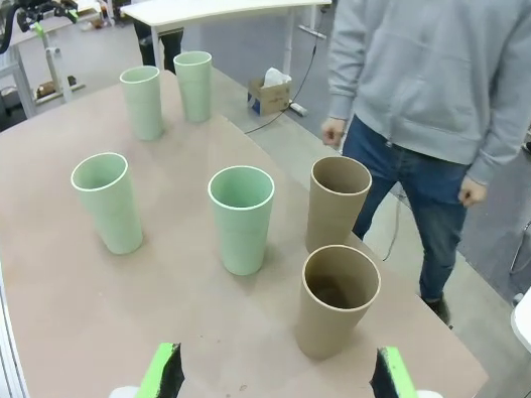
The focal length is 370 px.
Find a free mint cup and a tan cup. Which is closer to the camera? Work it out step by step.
Free mint cup: pixel (241, 189), depth ~ 54.1 cm
Tan cup: pixel (342, 280), depth ~ 44.8 cm
Comparison: 44.8 < 54.1
Closer to the camera: tan cup
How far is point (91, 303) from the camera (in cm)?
57.4
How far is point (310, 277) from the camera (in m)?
0.433
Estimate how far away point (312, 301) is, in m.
0.375
